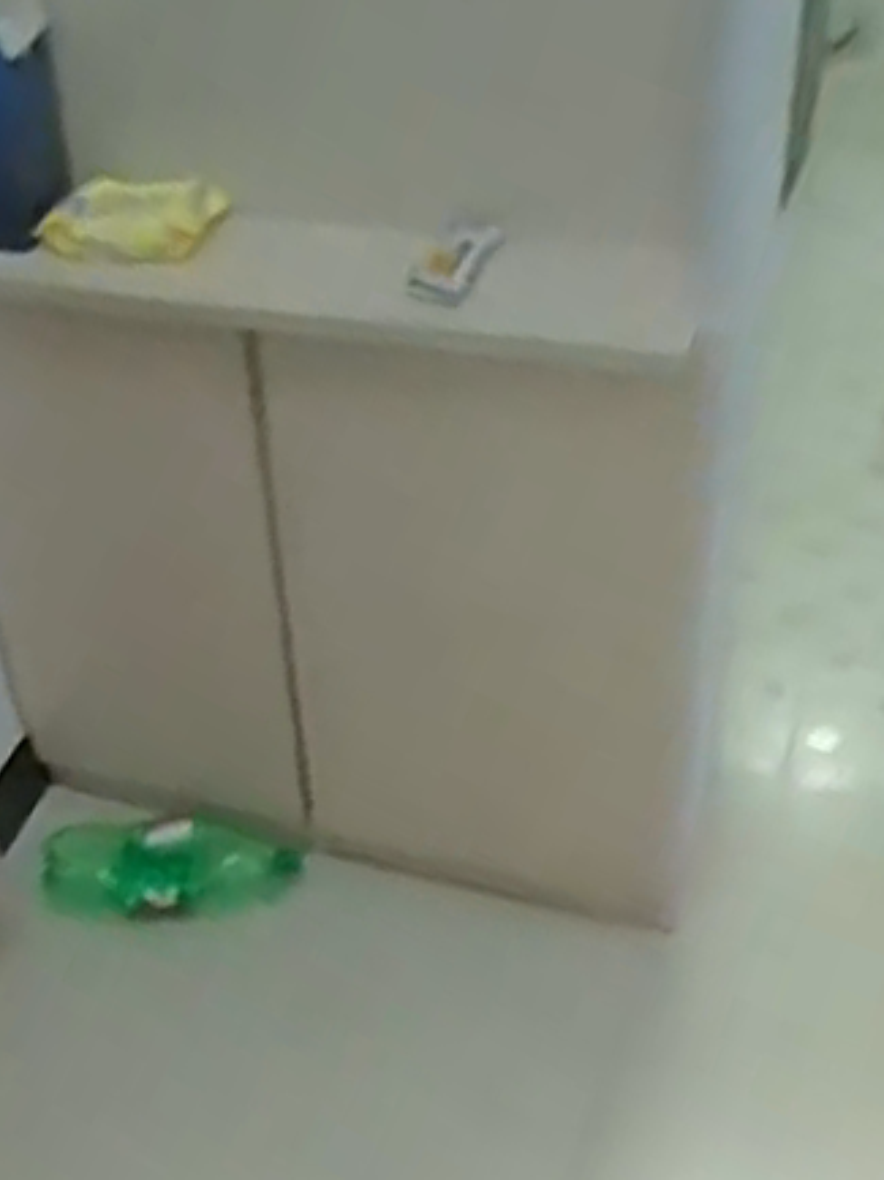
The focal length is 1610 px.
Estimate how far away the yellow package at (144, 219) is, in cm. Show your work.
Opposite edges: (43, 216), (219, 222)
Physical size ~ 17.1 cm
Size in the image = sqrt((219 - 43)**2 + (222 - 216)**2) = 176 px
Distance = focal length * physical size / size in the image = 1610 * 17.1 / 176 = 156.4 cm
